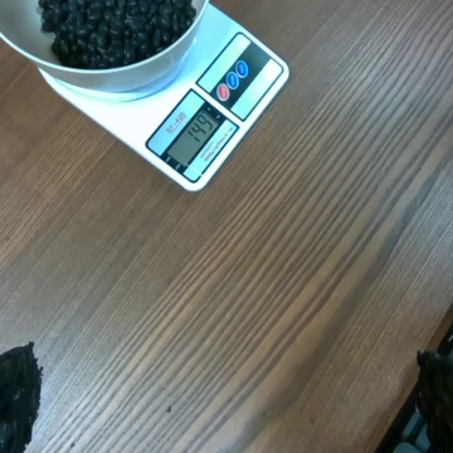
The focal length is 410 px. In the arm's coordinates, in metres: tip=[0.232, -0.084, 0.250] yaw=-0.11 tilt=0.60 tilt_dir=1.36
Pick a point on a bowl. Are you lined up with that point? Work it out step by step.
Bowl: pixel (108, 81)
Going straight down, the gripper lands at: (216, 309)
Offset right in the image ≈ -0.080 m
Offset up in the image ≈ 0.163 m
Image right, in the arm's axes = (cos(yaw), sin(yaw)) = (cos(-0.11), sin(-0.11)) = (0.994, -0.110)
Image up, in the arm's axes = (-sin(yaw), cos(yaw)) = (0.110, 0.994)
Move = offset right × image right + offset up × image up = -0.080 × (0.994, -0.110) + 0.163 × (0.110, 0.994) = (-0.062, 0.171) m
Target = tip + move = (0.232, -0.084) + (-0.062, 0.171) = (0.170, 0.087) m
Length of the move = √((-0.062)² + 0.171²) = 0.182 m
Lined up (within 0.02 m)? 0.182 ≥ 0.02, so no
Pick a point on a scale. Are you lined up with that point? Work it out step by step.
Scale: pixel (184, 118)
Going straight down, the gripper lands at: (216, 309)
Offset right in the image ≈ -0.031 m
Offset up in the image ≈ 0.165 m
Image right, in the arm's axes = (cos(yaw), sin(yaw)) = (cos(-0.11), sin(-0.11)) = (0.994, -0.110)
Image up, in the arm's axes = (-sin(yaw), cos(yaw)) = (0.110, 0.994)
Move = offset right × image right + offset up × image up = -0.031 × (0.994, -0.110) + 0.165 × (0.110, 0.994) = (-0.013, 0.167) m
Target = tip + move = (0.232, -0.084) + (-0.013, 0.167) = (0.219, 0.083) m
Length of the move = √((-0.013)² + 0.167²) = 0.168 m
Lined up (within 0.02 m)? 0.168 ≥ 0.02, so no
